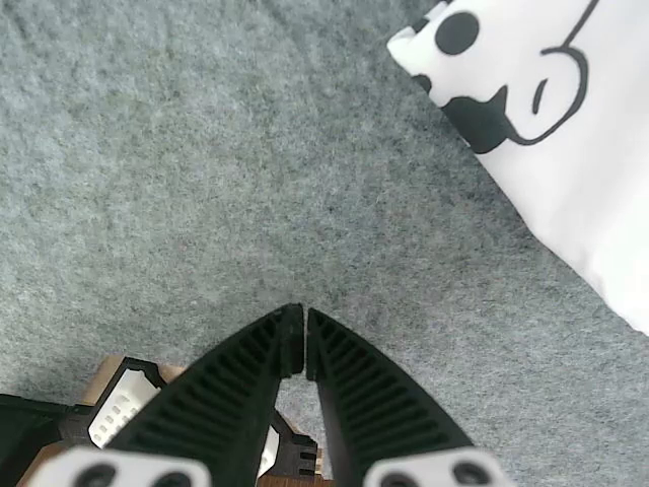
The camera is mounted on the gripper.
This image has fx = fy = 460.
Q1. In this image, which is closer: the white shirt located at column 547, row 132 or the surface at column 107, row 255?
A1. the white shirt located at column 547, row 132

